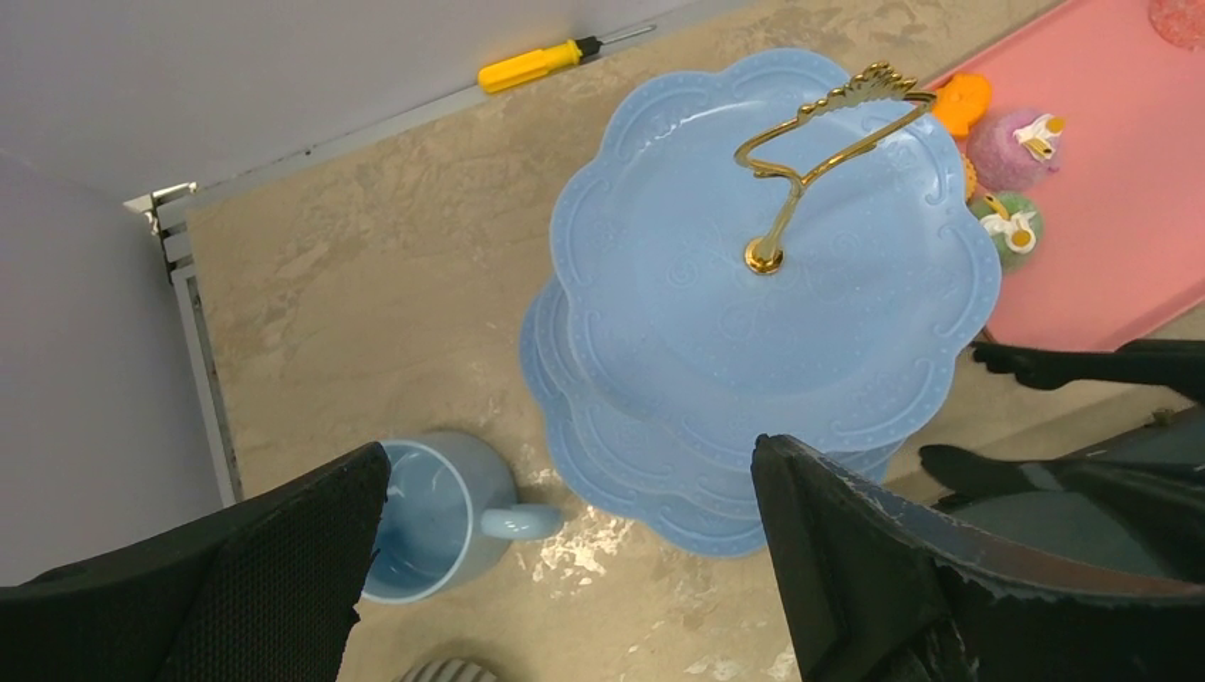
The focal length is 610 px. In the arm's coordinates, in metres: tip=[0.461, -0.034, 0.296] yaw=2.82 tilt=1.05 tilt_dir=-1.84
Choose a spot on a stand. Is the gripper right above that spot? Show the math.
Stand: pixel (769, 284)
Where the gripper would land: (624, 465)
Offset right in the picture ≈ 0.060 m
Offset up in the picture ≈ 0.064 m
Picture right, in the arm's axes = (cos(yaw), sin(yaw)) = (cos(2.82), sin(2.82)) = (-0.949, 0.316)
Picture up, in the arm's axes = (-sin(yaw), cos(yaw)) = (-0.316, -0.949)
Move = offset right × picture right + offset up × picture up = 0.060 × (-0.949, 0.316) + 0.064 × (-0.316, -0.949) = (-0.077, -0.042) m
Goal = tip + move = (0.461, -0.034) + (-0.077, -0.042) = (0.384, -0.076) m
Distance to move = √((-0.077)² + (-0.042)²) = 0.088 m
Lined up (within 0.02 m)? 0.088 ≥ 0.02, so no
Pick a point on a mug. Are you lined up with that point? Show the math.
Mug: pixel (428, 513)
Where the gripper would land: (624, 465)
Offset right in the picture ≈ -0.142 m
Offset up in the picture ≈ -0.029 m
Picture right, in the arm's axes = (cos(yaw), sin(yaw)) = (cos(2.82), sin(2.82)) = (-0.949, 0.316)
Picture up, in the arm's axes = (-sin(yaw), cos(yaw)) = (-0.316, -0.949)
Move = offset right × picture right + offset up × picture up = -0.142 × (-0.949, 0.316) + (-0.029) × (-0.316, -0.949) = (0.144, -0.017) m
Goal = tip + move = (0.461, -0.034) + (0.144, -0.017) = (0.605, -0.051) m
Distance to move = √(0.144² + (-0.017)²) = 0.145 m
Lined up (within 0.02 m)? 0.145 ≥ 0.02, so no
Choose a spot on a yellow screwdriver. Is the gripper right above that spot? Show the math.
Yellow screwdriver: pixel (547, 60)
Where the gripper would land: (624, 465)
Offset right in the picture ≈ -0.069 m
Offset up in the picture ≈ 0.317 m
Picture right, in the arm's axes = (cos(yaw), sin(yaw)) = (cos(2.82), sin(2.82)) = (-0.949, 0.316)
Picture up, in the arm's axes = (-sin(yaw), cos(yaw)) = (-0.316, -0.949)
Move = offset right × picture right + offset up × picture up = -0.069 × (-0.949, 0.316) + 0.317 × (-0.316, -0.949) = (-0.035, -0.323) m
Goal = tip + move = (0.461, -0.034) + (-0.035, -0.323) = (0.426, -0.357) m
Distance to move = √((-0.035)² + (-0.323)²) = 0.325 m
Lined up (within 0.02 m)? 0.325 ≥ 0.02, so no
